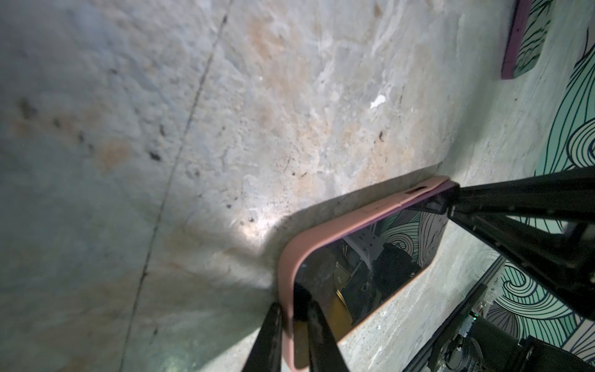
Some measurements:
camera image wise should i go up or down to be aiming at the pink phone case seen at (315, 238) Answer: up
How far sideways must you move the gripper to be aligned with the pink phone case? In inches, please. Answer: 0.4in to the right
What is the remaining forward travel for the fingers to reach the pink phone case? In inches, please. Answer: 0.4in
